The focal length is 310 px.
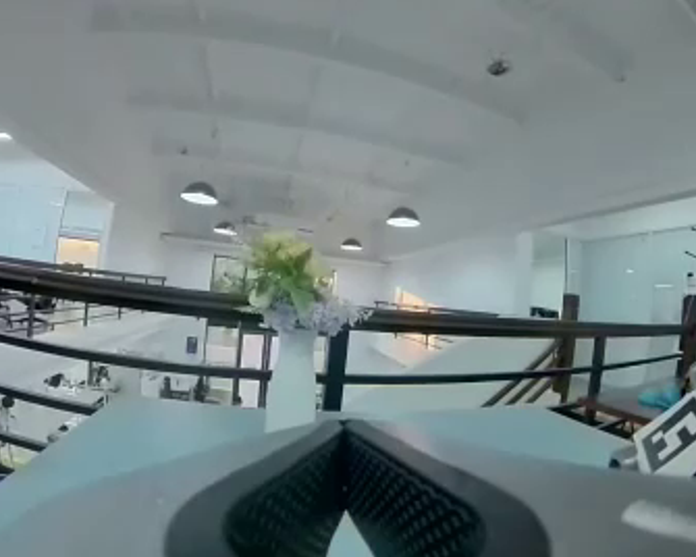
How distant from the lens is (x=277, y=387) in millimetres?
535

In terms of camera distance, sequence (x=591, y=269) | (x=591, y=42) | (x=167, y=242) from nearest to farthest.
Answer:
(x=591, y=42) → (x=591, y=269) → (x=167, y=242)

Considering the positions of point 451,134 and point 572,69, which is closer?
point 572,69

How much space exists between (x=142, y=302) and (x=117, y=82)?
14.641ft

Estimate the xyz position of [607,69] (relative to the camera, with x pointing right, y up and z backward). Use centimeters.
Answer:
(272.4, 215.9, -234.3)

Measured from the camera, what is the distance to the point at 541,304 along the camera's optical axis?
498.0 cm

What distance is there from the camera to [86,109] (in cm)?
334.0

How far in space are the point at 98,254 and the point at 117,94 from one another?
279.5cm

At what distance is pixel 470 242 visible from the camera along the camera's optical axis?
514.0cm

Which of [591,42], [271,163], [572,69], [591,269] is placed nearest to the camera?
[591,42]

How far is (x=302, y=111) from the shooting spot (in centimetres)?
423.7

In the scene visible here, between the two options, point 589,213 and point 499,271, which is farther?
point 499,271

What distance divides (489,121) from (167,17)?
165.21 inches

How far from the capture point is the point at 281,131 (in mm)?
4617

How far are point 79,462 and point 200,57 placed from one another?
4.22 m

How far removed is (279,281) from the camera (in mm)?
466

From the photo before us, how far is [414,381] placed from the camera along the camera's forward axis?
1094 mm

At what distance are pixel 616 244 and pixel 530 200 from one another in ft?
5.86

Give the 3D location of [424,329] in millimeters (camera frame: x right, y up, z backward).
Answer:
(265, -176, -1059)

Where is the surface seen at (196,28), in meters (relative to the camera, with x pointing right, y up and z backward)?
(-1.616, 2.684, -2.604)

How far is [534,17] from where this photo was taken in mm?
2075

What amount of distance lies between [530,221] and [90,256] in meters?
7.07

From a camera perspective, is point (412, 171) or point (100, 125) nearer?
point (100, 125)
